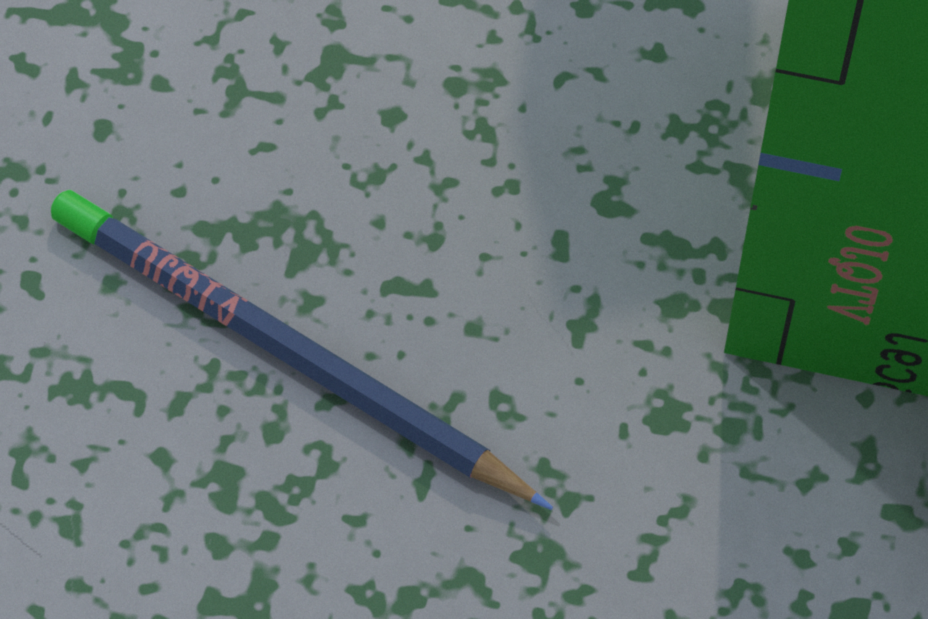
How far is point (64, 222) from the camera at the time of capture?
1.792ft

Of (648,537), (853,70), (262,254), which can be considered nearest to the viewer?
(853,70)

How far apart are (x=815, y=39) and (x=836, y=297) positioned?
0.280 ft

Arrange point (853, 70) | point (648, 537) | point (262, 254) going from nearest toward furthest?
point (853, 70) → point (648, 537) → point (262, 254)

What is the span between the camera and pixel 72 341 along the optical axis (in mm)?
536

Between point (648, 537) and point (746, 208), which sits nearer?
point (648, 537)

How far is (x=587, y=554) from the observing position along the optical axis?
510mm

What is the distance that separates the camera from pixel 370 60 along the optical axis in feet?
1.886

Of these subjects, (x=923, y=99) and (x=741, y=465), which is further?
(x=741, y=465)

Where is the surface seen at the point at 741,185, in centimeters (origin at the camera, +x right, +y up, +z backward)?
(6.4, 2.8, -55.7)

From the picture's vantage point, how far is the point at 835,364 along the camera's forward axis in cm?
52.6

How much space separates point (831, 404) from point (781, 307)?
0.030m

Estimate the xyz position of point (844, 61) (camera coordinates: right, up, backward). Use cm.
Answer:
(6.8, 4.4, -43.6)

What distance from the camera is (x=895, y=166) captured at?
0.459 m

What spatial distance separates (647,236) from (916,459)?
79mm

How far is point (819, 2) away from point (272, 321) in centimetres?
15.9

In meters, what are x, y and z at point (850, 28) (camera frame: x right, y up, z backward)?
(0.068, 0.049, -0.427)

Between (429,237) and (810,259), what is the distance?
0.097 metres

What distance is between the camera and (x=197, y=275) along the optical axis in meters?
0.536

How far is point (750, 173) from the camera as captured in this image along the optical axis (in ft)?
1.832

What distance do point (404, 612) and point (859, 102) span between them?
0.144 metres

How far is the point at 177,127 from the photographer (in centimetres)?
56.5
